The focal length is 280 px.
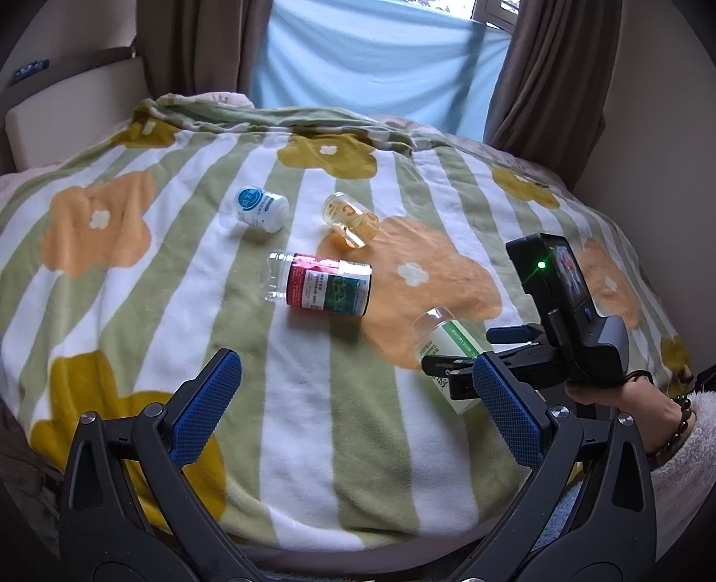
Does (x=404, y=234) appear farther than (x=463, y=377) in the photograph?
Yes

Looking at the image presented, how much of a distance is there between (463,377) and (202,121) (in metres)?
0.857

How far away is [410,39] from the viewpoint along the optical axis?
836 millimetres

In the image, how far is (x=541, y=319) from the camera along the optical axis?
0.153 metres

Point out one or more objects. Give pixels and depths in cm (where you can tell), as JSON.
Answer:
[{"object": "cup", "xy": [440, 343], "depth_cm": 25.9}, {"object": "small amber glass", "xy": [351, 220]}, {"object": "white bottle", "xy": [261, 208], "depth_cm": 37.9}]

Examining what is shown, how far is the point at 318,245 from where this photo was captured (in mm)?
414

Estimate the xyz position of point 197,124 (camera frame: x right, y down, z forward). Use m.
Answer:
(-0.454, -0.422, 0.601)

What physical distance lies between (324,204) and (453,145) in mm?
595

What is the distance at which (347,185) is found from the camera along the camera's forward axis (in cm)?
54.4

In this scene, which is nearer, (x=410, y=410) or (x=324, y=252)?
(x=410, y=410)

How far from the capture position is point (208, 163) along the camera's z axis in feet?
1.648

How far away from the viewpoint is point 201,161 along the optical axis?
50.0 cm

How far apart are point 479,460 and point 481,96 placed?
4.544 ft

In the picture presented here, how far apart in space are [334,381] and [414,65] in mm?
1239

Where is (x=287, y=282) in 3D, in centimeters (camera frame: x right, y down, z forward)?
(-7.4, 1.0, 28.7)

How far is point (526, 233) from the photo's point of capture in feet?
1.792

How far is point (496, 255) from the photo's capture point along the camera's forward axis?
47.2 centimetres

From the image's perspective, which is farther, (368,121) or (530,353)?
(368,121)
